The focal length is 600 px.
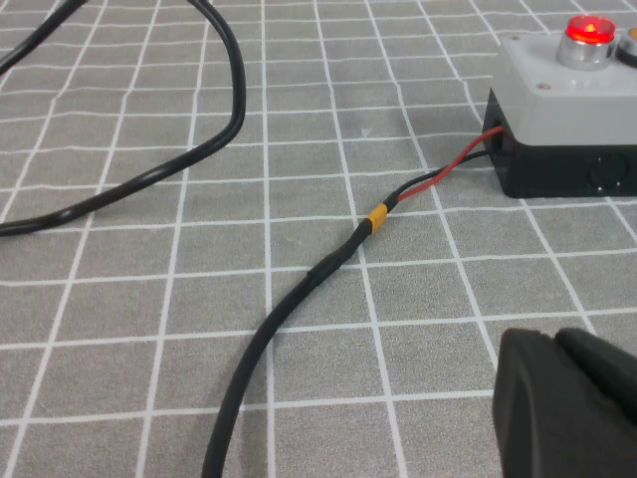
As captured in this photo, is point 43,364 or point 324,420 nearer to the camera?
point 324,420

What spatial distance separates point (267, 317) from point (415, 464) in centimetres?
9.4

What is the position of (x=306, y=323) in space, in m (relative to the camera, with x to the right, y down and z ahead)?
(-0.003, 0.035, 0.277)

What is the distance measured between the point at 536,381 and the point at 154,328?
212 mm

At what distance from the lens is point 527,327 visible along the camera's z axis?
10.80 inches

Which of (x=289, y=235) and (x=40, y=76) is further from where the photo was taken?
(x=40, y=76)

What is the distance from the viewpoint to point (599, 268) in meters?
0.301

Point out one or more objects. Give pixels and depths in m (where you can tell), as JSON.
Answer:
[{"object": "lit button", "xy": [590, 33], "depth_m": 0.308}, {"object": "box", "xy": [566, 109], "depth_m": 0.305}, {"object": "black cable", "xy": [200, 149]}, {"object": "yellow band", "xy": [376, 217]}]

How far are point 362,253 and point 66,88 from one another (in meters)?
0.275

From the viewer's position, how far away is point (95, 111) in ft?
1.385

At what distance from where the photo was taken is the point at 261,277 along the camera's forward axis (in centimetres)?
30.0

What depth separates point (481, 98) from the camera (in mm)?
429

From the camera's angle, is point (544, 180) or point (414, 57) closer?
point (544, 180)

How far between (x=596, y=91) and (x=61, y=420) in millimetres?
288

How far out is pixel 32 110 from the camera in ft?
1.391

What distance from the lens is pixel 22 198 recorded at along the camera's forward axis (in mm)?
350

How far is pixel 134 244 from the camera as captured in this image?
0.319 metres

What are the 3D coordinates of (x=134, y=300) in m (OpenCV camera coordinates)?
(-0.085, 0.026, 0.289)
